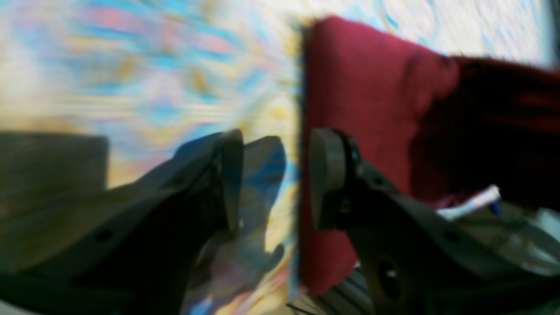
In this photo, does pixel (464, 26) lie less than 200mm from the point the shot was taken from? No.
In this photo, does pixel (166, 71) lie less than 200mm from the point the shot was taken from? Yes.
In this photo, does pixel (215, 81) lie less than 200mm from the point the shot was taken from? Yes.
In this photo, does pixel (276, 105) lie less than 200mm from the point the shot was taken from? Yes.
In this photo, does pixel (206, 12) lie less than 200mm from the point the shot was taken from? Yes.
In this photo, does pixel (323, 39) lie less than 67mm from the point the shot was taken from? No.
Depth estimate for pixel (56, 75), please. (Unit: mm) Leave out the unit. 78
